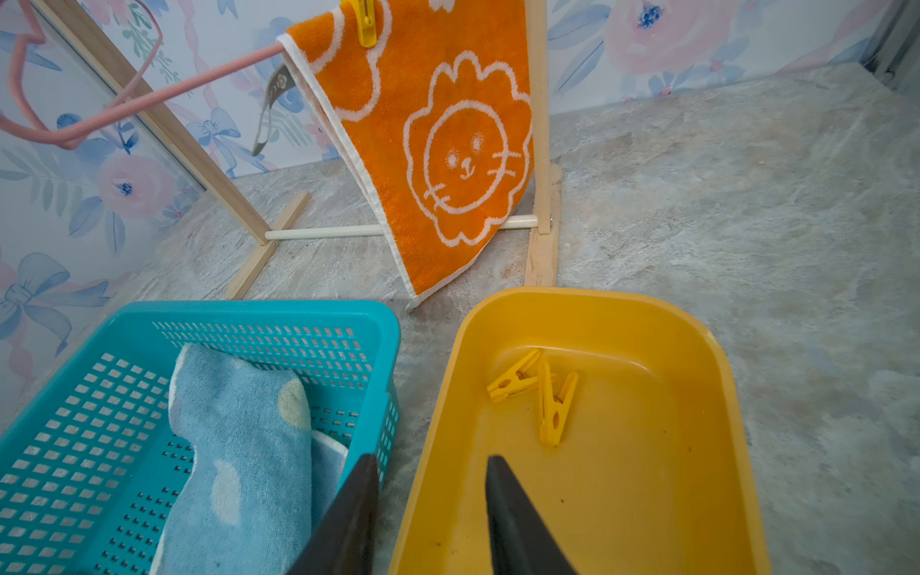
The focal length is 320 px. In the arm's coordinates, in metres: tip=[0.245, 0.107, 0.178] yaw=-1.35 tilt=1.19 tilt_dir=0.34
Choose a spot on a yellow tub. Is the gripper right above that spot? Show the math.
Yellow tub: pixel (643, 496)
Where the gripper would land: (513, 536)
Offset right in the image ≈ 0.087 m
Offset up in the image ≈ 0.018 m
Image right, in the arm's axes = (cos(yaw), sin(yaw)) = (cos(-1.35), sin(-1.35)) = (0.219, -0.976)
Image up, in the arm's axes = (-sin(yaw), cos(yaw)) = (0.976, 0.219)
Move = offset right * image right + offset up * image up = 0.087 * (0.219, -0.976) + 0.018 * (0.976, 0.219) = (0.037, -0.081) m
New position = tip + move = (0.245, 0.107) + (0.037, -0.081) = (0.282, 0.026) m
Length of the move = sqrt(0.037^2 + (-0.081)^2) = 0.089 m
Lined up (within 0.02 m)? 0.089 >= 0.02, so no
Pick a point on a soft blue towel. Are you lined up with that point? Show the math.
Soft blue towel: pixel (247, 508)
Where the gripper would land: (513, 536)
Offset right in the image ≈ -0.179 m
Offset up in the image ≈ 0.015 m
Image right, in the arm's axes = (cos(yaw), sin(yaw)) = (cos(-1.35), sin(-1.35)) = (0.219, -0.976)
Image up, in the arm's axes = (-sin(yaw), cos(yaw)) = (0.976, 0.219)
Move = offset right * image right + offset up * image up = -0.179 * (0.219, -0.976) + 0.015 * (0.976, 0.219) = (-0.025, 0.178) m
New position = tip + move = (0.245, 0.107) + (-0.025, 0.178) = (0.220, 0.285) m
Length of the move = sqrt((-0.025)^2 + 0.178^2) = 0.180 m
Lined up (within 0.02 m)? 0.180 >= 0.02, so no
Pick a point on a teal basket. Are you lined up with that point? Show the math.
Teal basket: pixel (94, 458)
Where the gripper would land: (513, 536)
Offset right in the image ≈ -0.397 m
Offset up in the image ≈ 0.062 m
Image right, in the arm's axes = (cos(yaw), sin(yaw)) = (cos(-1.35), sin(-1.35)) = (0.219, -0.976)
Image up, in the arm's axes = (-sin(yaw), cos(yaw)) = (0.976, 0.219)
Move = offset right * image right + offset up * image up = -0.397 * (0.219, -0.976) + 0.062 * (0.976, 0.219) = (-0.026, 0.401) m
New position = tip + move = (0.245, 0.107) + (-0.026, 0.401) = (0.219, 0.508) m
Length of the move = sqrt((-0.026)^2 + 0.401^2) = 0.402 m
Lined up (within 0.02 m)? 0.402 >= 0.02, so no
